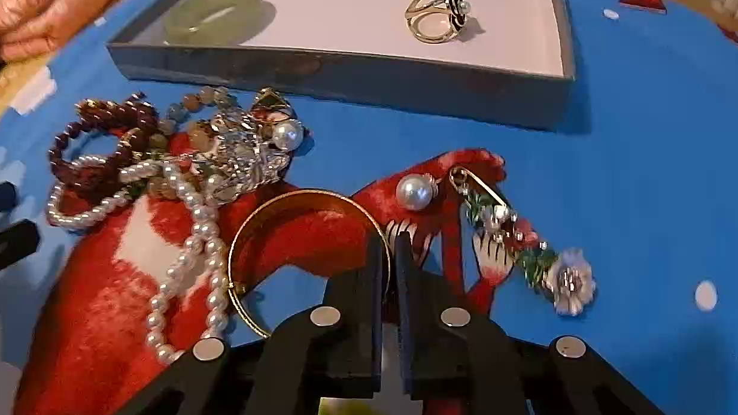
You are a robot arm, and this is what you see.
camera depth of the pearl charm near <415, 191> (m): 0.136
the pearl charm near <415, 191> width (real) (m): 0.016
